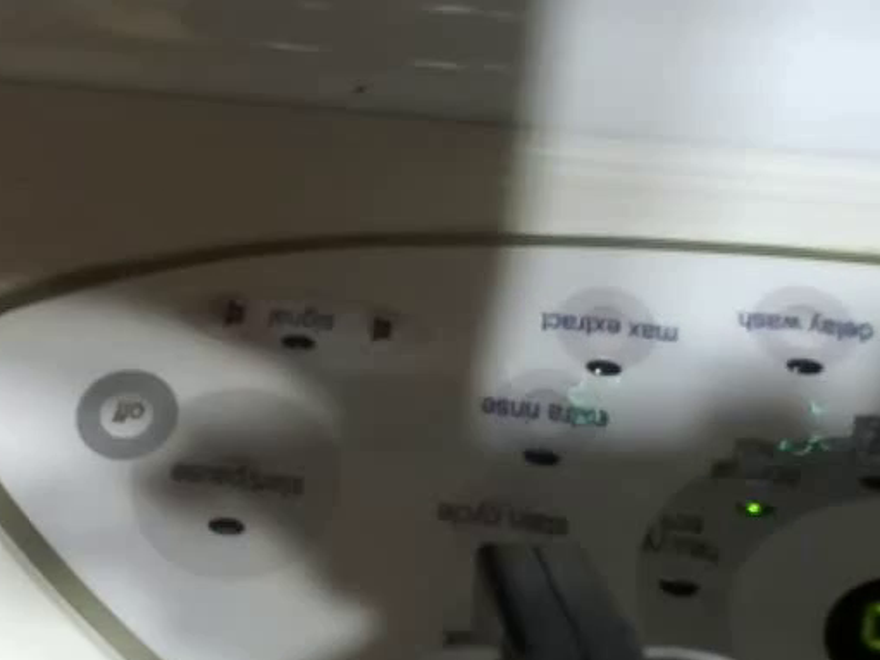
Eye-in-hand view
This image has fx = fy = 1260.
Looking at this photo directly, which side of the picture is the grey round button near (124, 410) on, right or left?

Left

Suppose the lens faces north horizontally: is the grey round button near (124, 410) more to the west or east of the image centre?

West

